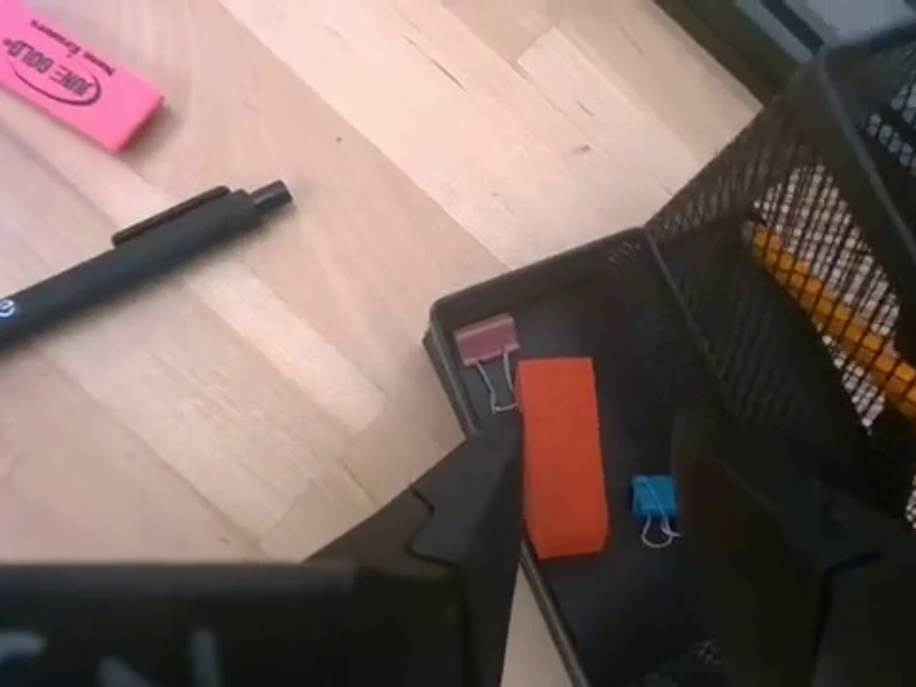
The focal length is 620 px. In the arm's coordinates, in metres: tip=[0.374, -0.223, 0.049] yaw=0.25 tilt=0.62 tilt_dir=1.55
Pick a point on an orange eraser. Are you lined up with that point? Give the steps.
Orange eraser: pixel (563, 455)
Spot straight below the gripper: (542, 457)
Gap right in the picture ~ 0.005 m
Gap up in the picture ~ 0.001 m
Picture right, in the arm's axes = (cos(yaw), sin(yaw)) = (cos(0.25), sin(0.25)) = (0.969, 0.247)
Picture up, in the arm's axes = (-sin(yaw), cos(yaw)) = (-0.247, 0.969)
Move = gap right * picture right + gap up * picture up = 0.005 * (0.969, 0.247) + 0.001 * (-0.247, 0.969) = (0.005, 0.002) m
Target = tip + move = (0.374, -0.223) + (0.005, 0.002) = (0.379, -0.221) m
Distance to move = sqrt(0.005**2 + 0.002**2) = 0.005 m
Lined up (within 0.02 m)? 0.005 < 0.02, so yes
